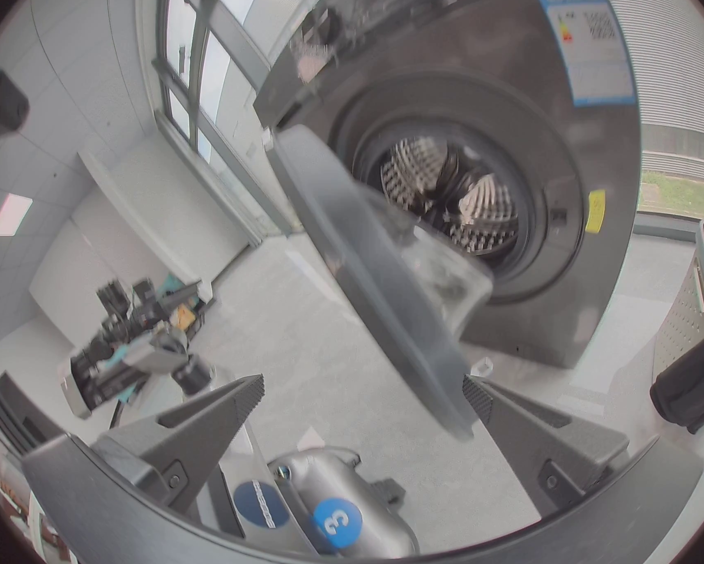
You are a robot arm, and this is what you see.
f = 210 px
The spot at (232, 275) appears at a camera distance of 3.01m.
Judging by eye, the spot at (502, 293) is 0.34m from the camera.
Looking through the camera, the spot at (258, 302) is about 1.74m away.
